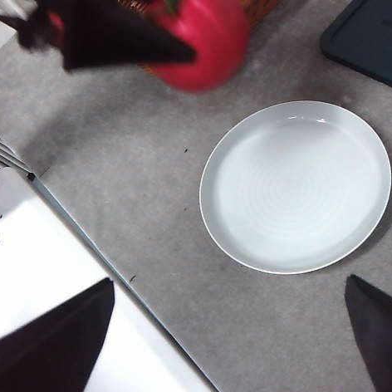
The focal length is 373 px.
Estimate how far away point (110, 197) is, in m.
0.455
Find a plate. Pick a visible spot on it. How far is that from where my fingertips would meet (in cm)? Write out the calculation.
Where the fingertips would meet: at (233, 288), depth ≈ 12.3 cm
Plate: at (295, 187), depth ≈ 37.4 cm
Ahead = object depth − fingertip depth = 37.4 − 12.3 = 25.1 cm
Right of the fingertips ≈ 6.5 cm
Down from the fingertips ≈ -4.1 cm
Total distance = √(ahead² + right² + down²) = √(25.1² + 6.5² + (-4.1)²) = 26.3 cm
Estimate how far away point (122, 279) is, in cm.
40.8
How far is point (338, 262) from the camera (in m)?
0.334
